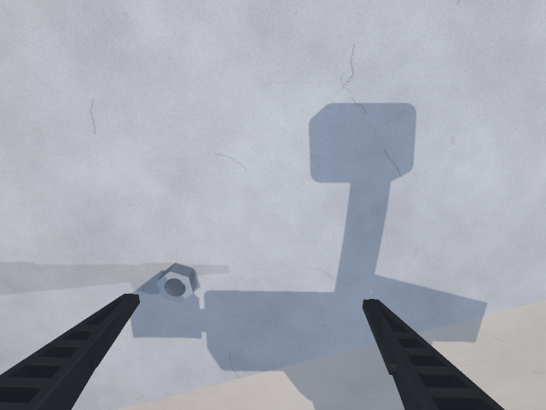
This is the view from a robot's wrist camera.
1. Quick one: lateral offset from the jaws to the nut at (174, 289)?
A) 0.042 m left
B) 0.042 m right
A) 0.042 m left
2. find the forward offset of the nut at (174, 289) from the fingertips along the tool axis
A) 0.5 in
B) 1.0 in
B) 1.0 in
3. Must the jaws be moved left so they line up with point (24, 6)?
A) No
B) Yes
B) Yes
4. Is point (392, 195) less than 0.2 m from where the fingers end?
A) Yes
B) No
A) Yes
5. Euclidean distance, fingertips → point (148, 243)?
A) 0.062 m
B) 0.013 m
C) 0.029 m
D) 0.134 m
A) 0.062 m
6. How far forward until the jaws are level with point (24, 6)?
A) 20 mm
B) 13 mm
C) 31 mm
C) 31 mm
